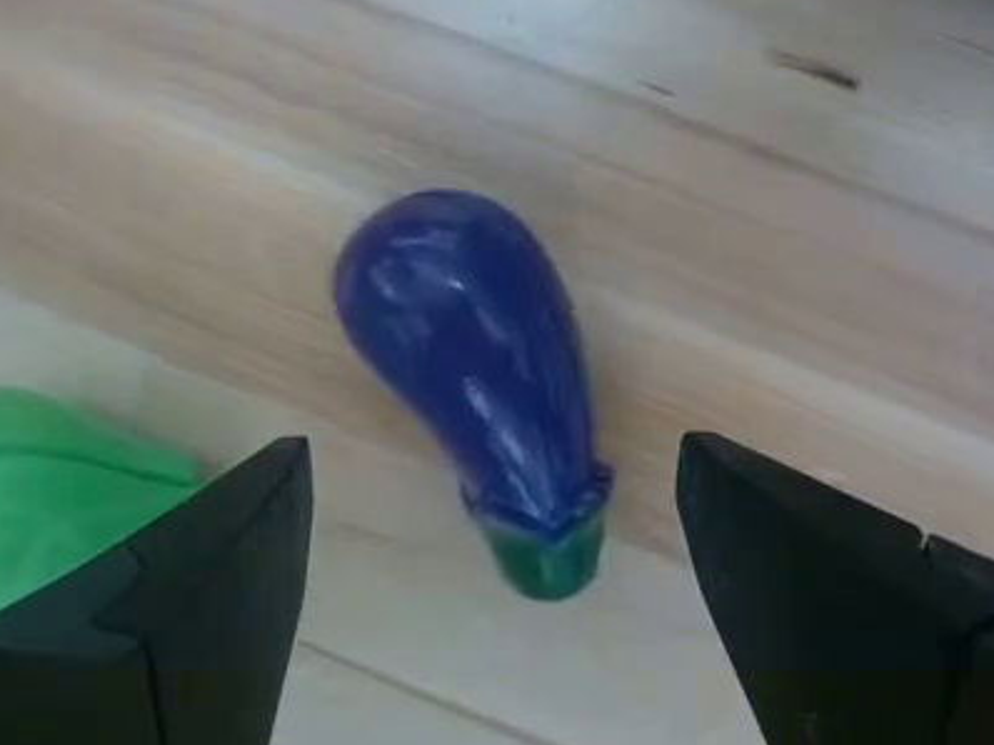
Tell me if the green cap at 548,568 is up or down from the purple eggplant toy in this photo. down
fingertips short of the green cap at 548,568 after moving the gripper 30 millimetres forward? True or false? false
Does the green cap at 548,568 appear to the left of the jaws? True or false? false
